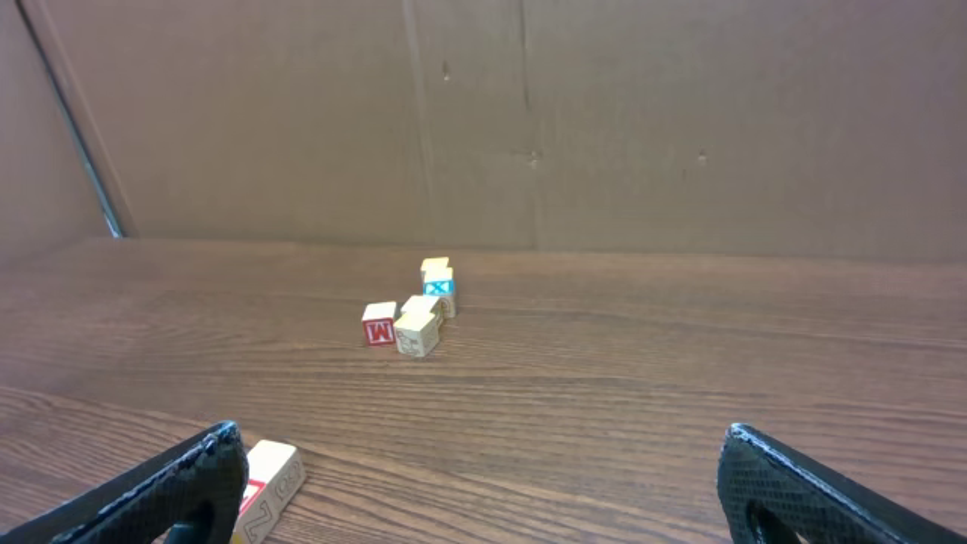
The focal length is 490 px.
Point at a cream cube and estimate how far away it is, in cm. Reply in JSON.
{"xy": [417, 333], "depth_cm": 44.2}
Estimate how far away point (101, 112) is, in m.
0.840
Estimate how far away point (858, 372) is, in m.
0.370
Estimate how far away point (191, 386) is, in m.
0.451
